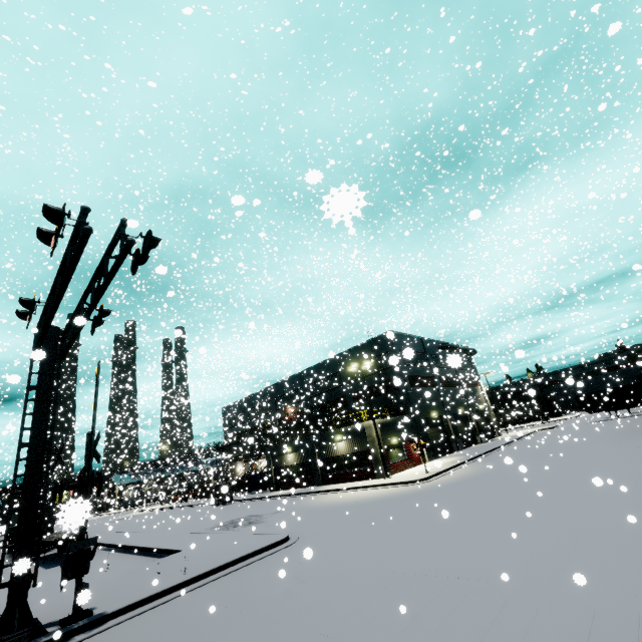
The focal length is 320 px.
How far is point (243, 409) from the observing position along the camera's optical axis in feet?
193

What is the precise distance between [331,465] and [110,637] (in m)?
25.9

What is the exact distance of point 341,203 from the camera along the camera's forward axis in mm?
1268

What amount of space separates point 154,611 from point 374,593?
6.75m

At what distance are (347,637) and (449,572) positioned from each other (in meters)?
3.23

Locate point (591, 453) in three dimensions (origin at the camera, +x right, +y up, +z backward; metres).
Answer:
(16.74, -8.23, -19.88)

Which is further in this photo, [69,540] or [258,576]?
[69,540]

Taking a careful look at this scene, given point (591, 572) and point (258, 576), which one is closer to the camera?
point (591, 572)

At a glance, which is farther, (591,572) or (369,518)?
(369,518)

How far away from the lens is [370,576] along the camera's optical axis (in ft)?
28.4

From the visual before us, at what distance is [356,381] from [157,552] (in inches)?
1099

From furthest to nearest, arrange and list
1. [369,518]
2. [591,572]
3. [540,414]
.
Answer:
[540,414]
[369,518]
[591,572]

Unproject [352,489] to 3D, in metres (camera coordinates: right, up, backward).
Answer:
(2.57, -13.69, -26.16)

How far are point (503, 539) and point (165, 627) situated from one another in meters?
9.44

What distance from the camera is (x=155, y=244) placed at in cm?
789

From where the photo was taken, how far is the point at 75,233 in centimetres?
761

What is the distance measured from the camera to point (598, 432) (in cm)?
2986

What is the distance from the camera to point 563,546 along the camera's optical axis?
8.00m

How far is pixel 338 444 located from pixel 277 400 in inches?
877

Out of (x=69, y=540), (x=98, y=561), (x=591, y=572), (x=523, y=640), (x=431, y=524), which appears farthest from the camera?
(x=69, y=540)

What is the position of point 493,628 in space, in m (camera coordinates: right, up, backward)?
(2.92, -5.22, -5.45)

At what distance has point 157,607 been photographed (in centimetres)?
970

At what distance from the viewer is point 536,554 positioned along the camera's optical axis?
25.8 ft
